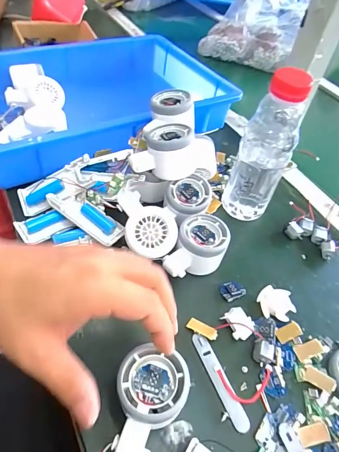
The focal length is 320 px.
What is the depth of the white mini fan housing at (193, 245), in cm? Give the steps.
Endpoints: (212, 215), (180, 277)
Real size ≈ 8.4 cm
Size in the image = sqrt((212 - 180)^2 + (277 - 215)^2) = 70 px
Depth = focal length * real size / size in the image = 320 * 8.4 / 70 = 38.4 cm
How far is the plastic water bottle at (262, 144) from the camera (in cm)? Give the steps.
Endpoints: (300, 68), (236, 218)
Real size ≈ 20.6 cm
Size in the image = sqrt((300 - 236)^2 + (218 - 68)^2) = 163 px
Depth = focal length * real size / size in the image = 320 * 20.6 / 163 = 40.4 cm
